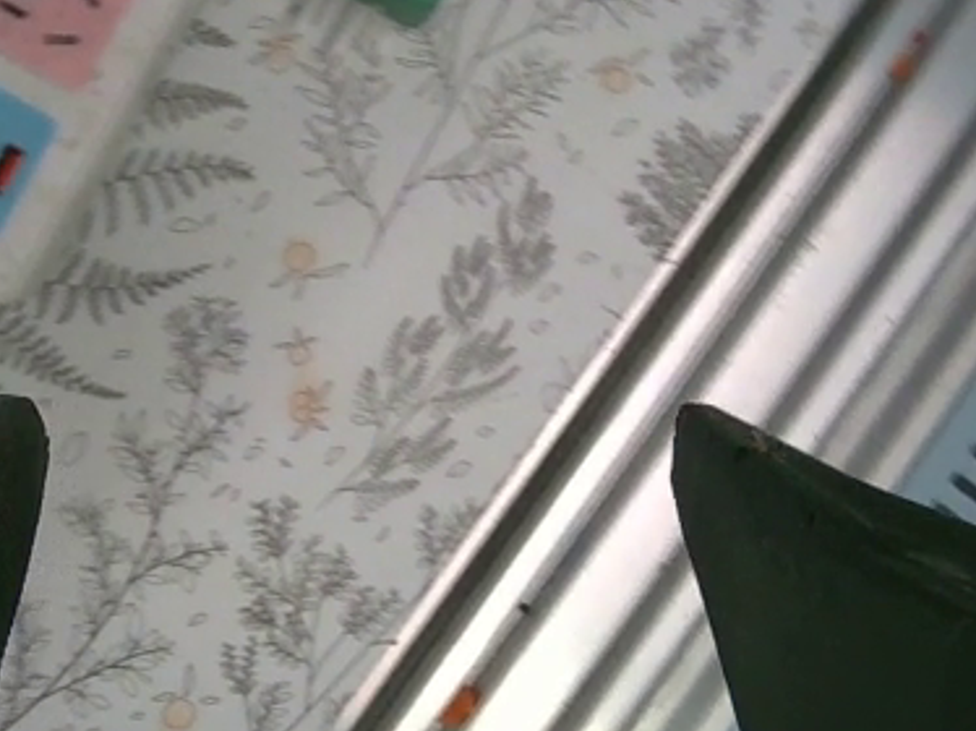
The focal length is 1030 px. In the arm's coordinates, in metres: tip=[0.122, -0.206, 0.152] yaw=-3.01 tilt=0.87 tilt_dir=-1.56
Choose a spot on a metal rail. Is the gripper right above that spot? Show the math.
Metal rail: at (773, 317)
Spot straight below the gripper: (288, 354)
Offset right in the image ≈ 0.148 m
Offset up in the image ≈ 0.010 m
Image right, in the arm's axes = (cos(yaw), sin(yaw)) = (cos(-3.01), sin(-3.01)) = (-0.991, -0.131)
Image up, in the arm's axes = (-sin(yaw), cos(yaw)) = (0.131, -0.991)
Move = offset right × image right + offset up × image up = 0.148 × (-0.991, -0.131) + 0.010 × (0.131, -0.991) = (-0.145, -0.029) m
New position = tip + move = (0.122, -0.206) + (-0.145, -0.029) = (-0.023, -0.235) m
Distance to move = √((-0.145)² + (-0.029)²) = 0.148 m
Lined up (within 0.02 m)? 0.148 ≥ 0.02, so no
